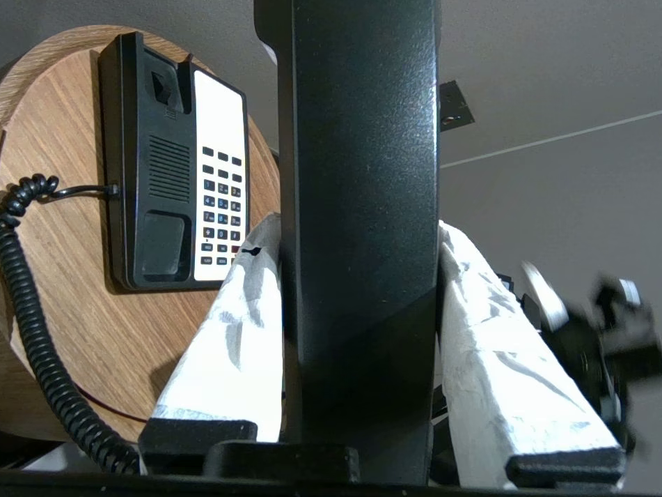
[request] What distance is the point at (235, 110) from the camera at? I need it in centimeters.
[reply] Approximately 47.7 cm.
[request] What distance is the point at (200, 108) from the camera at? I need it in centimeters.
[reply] Approximately 43.1 cm.
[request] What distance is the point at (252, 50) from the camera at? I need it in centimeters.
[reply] Approximately 62.6 cm.
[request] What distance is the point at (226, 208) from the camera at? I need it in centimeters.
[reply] Approximately 44.7 cm.
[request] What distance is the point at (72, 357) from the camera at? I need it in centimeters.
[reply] Approximately 33.6 cm.
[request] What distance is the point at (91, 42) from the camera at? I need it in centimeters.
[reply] Approximately 37.9 cm.
